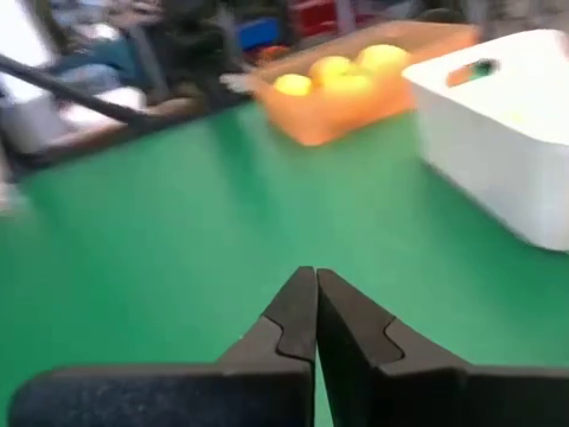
**Say the depth of the point at x=101, y=72.
[A] 104 inches
[B] 181 inches
[C] 34 inches
[D] 59 inches**
A

**How far back from the lens is the point at x=97, y=176?
[A] 52 inches
[B] 80 inches
[C] 35 inches
[D] 23 inches**
D

**What's the depth of the point at x=198, y=27 in this frame?
[A] 37 inches
[B] 24 inches**
B

**Quick check: how far is the point at x=51, y=184 from the point at x=101, y=72?
[A] 94 inches
[B] 47 inches
[C] 11 inches
[D] 23 inches**
A

**how far is it the point at x=455, y=268 to the point at x=97, y=176
[A] 21 inches
[B] 2 inches
[C] 10 inches
[D] 5 inches**
A

**Tell me: the point at x=51, y=184 or the point at x=291, y=345, which is nearer the camera?
[A] the point at x=51, y=184
[B] the point at x=291, y=345**
B

**What's the straight distance from the point at x=125, y=84 over to the point at x=198, y=27?
[A] 94 inches
[B] 188 inches**
A

